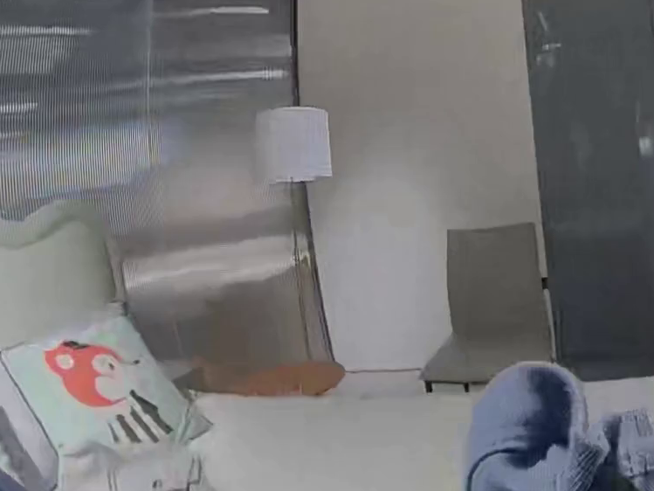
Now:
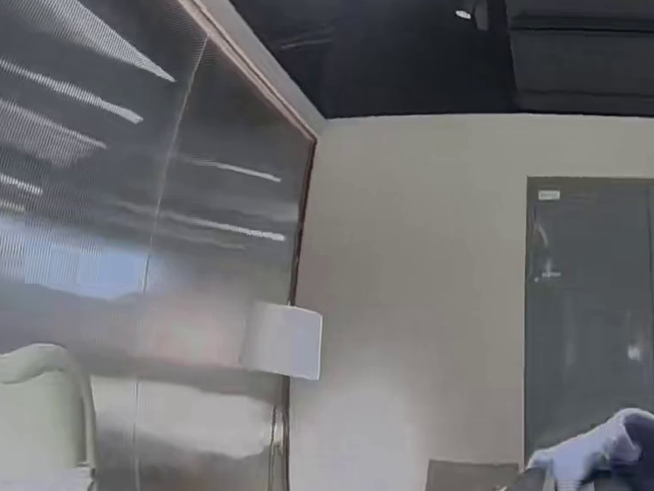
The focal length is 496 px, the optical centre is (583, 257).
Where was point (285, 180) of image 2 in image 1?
[273, 9]
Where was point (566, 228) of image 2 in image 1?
[563, 3]
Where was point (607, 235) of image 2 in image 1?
[606, 4]
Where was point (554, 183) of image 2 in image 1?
out of view
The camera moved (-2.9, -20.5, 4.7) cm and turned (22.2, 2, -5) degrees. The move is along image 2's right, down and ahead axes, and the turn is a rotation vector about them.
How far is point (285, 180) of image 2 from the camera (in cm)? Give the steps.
Match in image 1: (273, 9)
Lens distortion: too large to triangulate
Estimated depth ≈ 250.0 cm
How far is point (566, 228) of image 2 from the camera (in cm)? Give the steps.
Match in image 1: (563, 3)
Lens distortion: too large to triangulate
Estimated depth ≈ 279.7 cm
